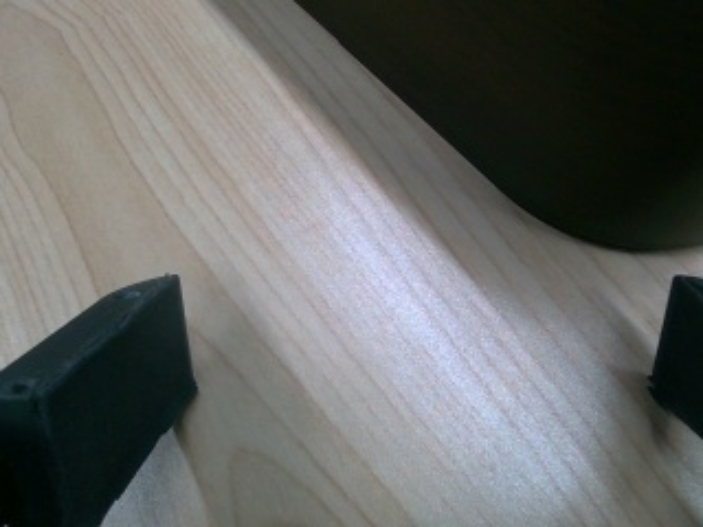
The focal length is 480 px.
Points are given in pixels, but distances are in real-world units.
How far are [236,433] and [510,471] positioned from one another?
53mm

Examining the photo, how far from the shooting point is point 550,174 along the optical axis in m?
0.100

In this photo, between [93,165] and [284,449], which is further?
[93,165]

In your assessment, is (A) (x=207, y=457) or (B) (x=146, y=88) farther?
(B) (x=146, y=88)

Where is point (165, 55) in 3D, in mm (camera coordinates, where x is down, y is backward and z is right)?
(-62, -145, -55)

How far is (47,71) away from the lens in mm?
145

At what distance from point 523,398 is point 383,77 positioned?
3.63 inches

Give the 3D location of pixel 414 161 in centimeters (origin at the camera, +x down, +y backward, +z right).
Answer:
(-2.6, -12.1, 1.6)

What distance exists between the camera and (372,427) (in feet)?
0.304

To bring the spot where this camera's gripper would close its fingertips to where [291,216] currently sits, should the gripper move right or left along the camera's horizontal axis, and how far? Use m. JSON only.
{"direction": "left", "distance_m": 0.030}

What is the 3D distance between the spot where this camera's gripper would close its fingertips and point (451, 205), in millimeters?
24

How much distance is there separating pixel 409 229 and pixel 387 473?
2.10 inches

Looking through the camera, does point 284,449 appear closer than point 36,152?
Yes

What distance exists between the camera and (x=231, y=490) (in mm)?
89

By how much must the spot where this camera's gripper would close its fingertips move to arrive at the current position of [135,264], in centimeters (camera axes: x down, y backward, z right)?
(-0.8, -0.2, -6.6)

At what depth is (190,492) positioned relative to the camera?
90 millimetres

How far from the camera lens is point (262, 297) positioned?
10.7 cm

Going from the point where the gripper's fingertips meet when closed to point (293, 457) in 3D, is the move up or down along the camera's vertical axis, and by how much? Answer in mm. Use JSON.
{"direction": "down", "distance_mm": 28}

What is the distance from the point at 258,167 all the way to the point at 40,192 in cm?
5.5

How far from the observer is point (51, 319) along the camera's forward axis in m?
0.108

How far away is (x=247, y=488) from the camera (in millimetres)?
89

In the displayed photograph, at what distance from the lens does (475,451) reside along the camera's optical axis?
89 mm

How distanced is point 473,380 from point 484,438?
11mm

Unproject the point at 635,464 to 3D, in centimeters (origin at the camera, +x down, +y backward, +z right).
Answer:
(3.8, -8.6, 5.3)

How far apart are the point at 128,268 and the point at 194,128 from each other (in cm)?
4.3
